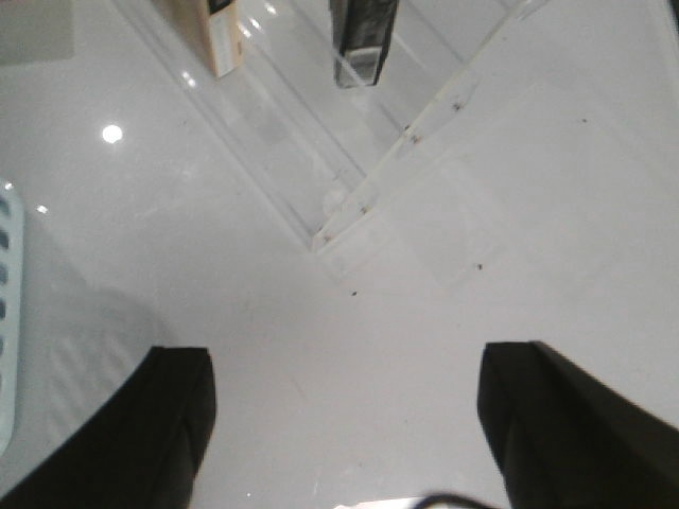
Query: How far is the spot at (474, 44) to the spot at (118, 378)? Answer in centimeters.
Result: 35.1cm.
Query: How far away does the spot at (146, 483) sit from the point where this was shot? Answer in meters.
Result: 0.075m.
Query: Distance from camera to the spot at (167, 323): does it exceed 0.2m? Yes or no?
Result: Yes.
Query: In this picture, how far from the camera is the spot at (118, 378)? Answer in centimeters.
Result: 31.9cm.
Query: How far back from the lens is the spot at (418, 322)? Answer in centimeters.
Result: 34.3cm.
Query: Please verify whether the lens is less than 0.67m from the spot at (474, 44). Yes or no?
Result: Yes.
